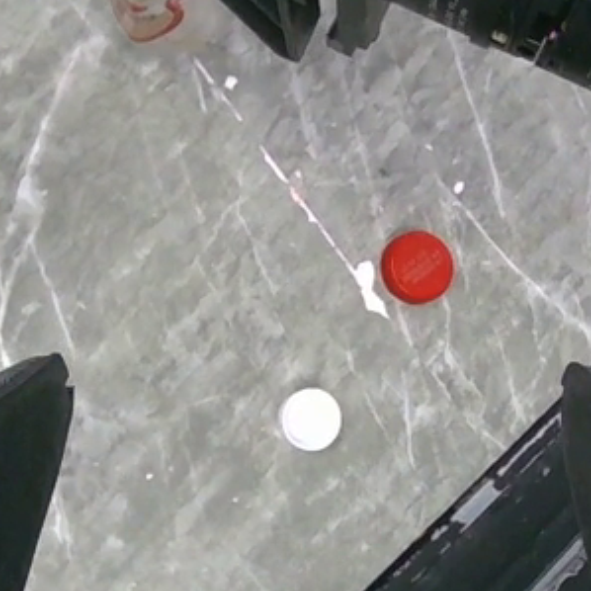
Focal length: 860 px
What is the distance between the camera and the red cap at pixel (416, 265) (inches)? Maybe 18.5 in.
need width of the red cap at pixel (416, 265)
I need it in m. I'd estimate 0.041 m.
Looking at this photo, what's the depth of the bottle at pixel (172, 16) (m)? It's 0.410 m away.
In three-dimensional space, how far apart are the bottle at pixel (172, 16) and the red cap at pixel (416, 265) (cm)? 18.0 cm or so.
